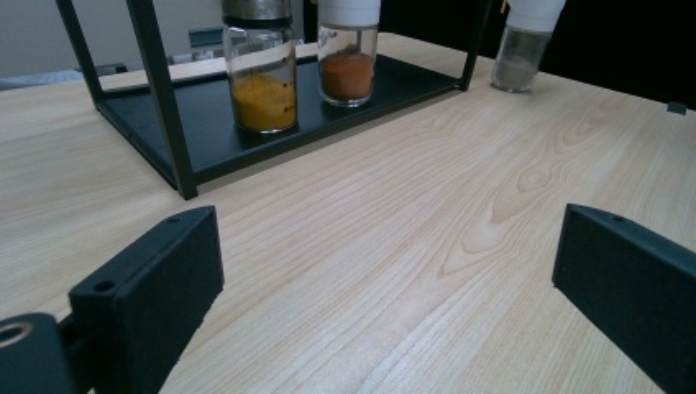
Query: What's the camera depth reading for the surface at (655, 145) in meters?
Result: Somewhere near 0.390 m.
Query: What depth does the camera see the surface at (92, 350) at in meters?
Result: The depth is 0.057 m.
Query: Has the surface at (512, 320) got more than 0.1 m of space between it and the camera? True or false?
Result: true
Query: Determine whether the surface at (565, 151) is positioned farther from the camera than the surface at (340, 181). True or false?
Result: true
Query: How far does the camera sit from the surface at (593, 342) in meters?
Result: Looks like 0.184 m.
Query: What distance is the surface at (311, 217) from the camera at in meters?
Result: Somewhere near 0.251 m.
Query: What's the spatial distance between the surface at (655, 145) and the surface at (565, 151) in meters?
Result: My estimate is 0.121 m.
